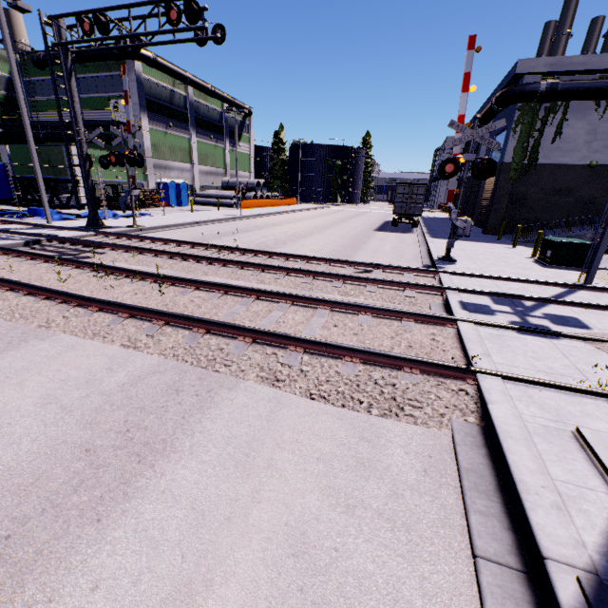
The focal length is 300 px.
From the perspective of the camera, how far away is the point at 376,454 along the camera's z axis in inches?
131

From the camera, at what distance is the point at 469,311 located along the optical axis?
7000 mm

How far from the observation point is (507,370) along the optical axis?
15.1 feet

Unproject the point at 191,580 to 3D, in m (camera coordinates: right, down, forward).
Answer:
(-0.81, 2.00, 2.19)

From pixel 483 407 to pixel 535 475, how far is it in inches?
44.8

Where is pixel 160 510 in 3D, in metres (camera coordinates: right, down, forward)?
(-1.25, 1.80, 2.65)

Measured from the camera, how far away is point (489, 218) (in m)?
22.3

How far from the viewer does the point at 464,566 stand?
236 centimetres

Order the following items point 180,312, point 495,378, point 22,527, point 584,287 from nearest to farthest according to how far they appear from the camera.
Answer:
1. point 22,527
2. point 495,378
3. point 180,312
4. point 584,287

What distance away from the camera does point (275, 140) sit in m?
70.7

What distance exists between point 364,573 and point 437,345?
13.3 feet

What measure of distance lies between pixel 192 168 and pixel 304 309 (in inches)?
1581

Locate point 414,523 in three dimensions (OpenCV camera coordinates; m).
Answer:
(0.97, 1.92, 2.65)

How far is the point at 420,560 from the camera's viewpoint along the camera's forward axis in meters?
2.38

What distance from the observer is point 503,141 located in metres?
23.3

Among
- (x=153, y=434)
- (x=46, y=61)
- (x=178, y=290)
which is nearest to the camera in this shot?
(x=153, y=434)

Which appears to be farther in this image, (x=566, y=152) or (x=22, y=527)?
(x=566, y=152)

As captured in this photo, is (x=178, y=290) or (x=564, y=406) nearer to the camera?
(x=564, y=406)

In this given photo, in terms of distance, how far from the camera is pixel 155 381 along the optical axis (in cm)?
437

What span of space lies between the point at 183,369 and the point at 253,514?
8.59 feet

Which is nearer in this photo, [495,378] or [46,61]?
[495,378]

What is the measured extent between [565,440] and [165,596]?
403 centimetres

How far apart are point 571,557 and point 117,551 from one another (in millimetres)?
3373
